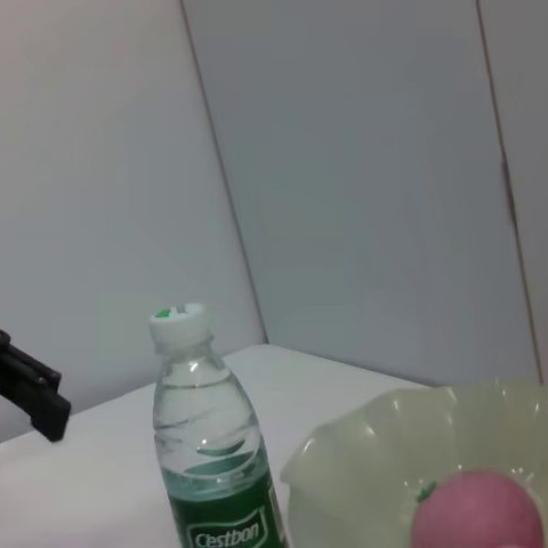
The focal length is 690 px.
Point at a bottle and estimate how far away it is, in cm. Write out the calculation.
Position in the image: (209, 440)
Endpoints: (156, 445), (256, 420)
Span in pixels = √((256 − 156)² + (445 − 420)²) = 103 px
True span ≈ 5.6 cm
Depth = focal length × true span ÷ span in pixels = 690 × 5.6 ÷ 103 = 37.5 cm
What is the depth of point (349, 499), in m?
0.44
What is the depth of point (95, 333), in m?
0.83
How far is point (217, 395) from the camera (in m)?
0.36
